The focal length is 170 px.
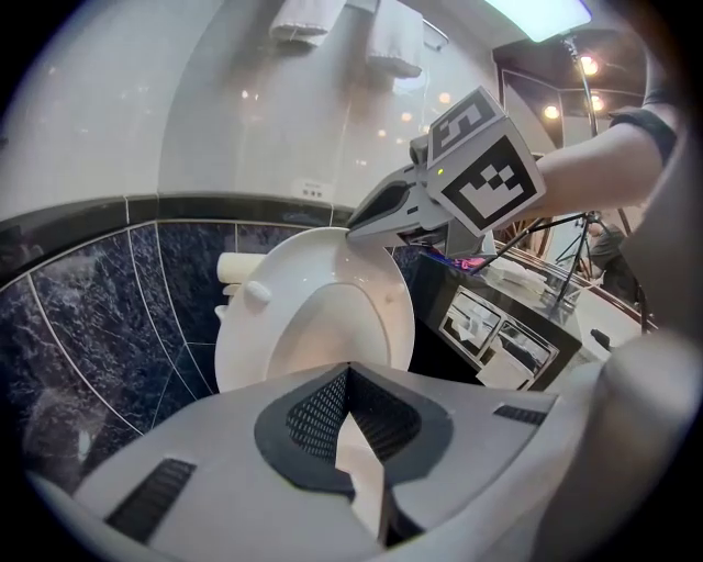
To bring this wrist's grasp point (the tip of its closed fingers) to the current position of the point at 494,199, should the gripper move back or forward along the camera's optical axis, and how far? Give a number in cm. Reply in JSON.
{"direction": "back", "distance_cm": 3.2}

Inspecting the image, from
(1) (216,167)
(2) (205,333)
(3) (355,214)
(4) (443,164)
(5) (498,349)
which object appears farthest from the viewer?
(2) (205,333)

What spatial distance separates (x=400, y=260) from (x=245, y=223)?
48.2 centimetres

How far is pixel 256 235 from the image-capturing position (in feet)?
1.245

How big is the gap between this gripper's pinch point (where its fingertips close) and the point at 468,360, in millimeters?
471

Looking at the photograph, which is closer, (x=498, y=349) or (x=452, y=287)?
(x=498, y=349)

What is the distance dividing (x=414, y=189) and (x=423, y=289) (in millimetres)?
493

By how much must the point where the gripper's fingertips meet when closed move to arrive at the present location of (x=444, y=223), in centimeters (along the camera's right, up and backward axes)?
(6.5, 9.6, -0.4)

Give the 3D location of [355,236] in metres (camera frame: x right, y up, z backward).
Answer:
(0.008, 0.049, -0.189)

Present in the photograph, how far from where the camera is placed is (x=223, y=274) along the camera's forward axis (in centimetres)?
31.7

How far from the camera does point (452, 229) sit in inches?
4.70

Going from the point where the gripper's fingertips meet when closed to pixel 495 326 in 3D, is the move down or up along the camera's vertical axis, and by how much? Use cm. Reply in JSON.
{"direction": "down", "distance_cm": 6.6}

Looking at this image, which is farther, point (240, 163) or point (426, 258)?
point (426, 258)

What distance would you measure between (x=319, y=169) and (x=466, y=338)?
1.883 feet

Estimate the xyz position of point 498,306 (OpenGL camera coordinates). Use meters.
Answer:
(0.371, -0.069, -0.328)

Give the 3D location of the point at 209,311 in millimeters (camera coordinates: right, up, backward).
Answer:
(-416, -96, -410)

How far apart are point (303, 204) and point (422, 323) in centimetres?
61.3

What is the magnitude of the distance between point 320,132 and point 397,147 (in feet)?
0.718

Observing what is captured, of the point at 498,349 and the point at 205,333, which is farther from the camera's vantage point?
the point at 205,333

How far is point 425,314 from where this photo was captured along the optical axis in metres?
0.558

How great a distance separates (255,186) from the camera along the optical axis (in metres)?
0.331

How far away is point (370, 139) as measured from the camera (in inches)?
14.28

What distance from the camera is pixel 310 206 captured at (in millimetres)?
392

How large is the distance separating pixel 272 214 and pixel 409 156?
42.0 cm

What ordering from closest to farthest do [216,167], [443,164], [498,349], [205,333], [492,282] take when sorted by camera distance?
[443,164] < [216,167] < [498,349] < [492,282] < [205,333]

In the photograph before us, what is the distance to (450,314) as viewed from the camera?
1.497 ft

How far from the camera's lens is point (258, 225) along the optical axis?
37.1 cm
